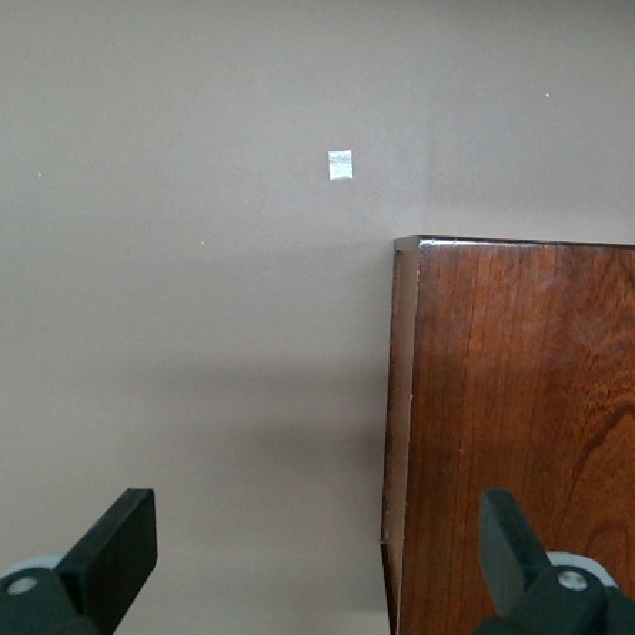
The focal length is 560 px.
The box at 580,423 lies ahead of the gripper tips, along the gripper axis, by 8.9 in.
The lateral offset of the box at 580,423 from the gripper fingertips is 6.7 in right.
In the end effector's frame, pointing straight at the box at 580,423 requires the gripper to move down.
